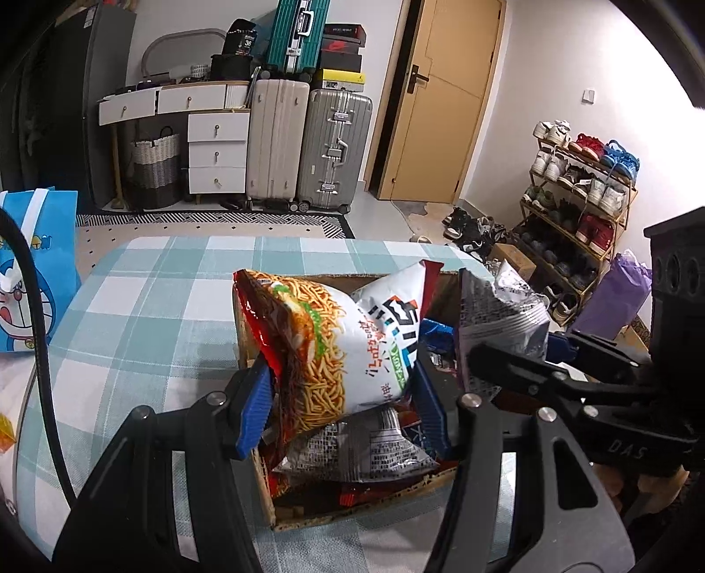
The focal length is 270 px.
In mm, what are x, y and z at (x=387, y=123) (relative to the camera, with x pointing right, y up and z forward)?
(413, 1455, 2275)

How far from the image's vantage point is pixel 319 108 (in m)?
1.482

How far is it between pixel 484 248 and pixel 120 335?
6.639 feet

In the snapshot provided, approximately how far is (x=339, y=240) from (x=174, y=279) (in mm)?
321

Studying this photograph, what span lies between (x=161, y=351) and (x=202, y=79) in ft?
6.269

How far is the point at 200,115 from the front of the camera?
51.70 inches

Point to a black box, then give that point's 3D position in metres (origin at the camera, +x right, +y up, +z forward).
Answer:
[231,68], at (-0.713, 1.308, 1.224)

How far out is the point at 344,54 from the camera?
1384 millimetres

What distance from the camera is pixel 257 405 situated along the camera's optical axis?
8.2cm

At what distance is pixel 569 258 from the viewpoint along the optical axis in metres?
1.344

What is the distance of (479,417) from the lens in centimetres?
6.7

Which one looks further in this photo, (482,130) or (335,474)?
(482,130)

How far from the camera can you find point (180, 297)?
0.336 m

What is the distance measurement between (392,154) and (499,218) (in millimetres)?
1194

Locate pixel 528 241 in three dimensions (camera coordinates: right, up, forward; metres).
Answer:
(1.319, 0.249, 1.610)

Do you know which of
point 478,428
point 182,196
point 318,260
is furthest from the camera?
point 182,196

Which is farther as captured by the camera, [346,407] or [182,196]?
[182,196]

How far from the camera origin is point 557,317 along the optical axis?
4.417ft
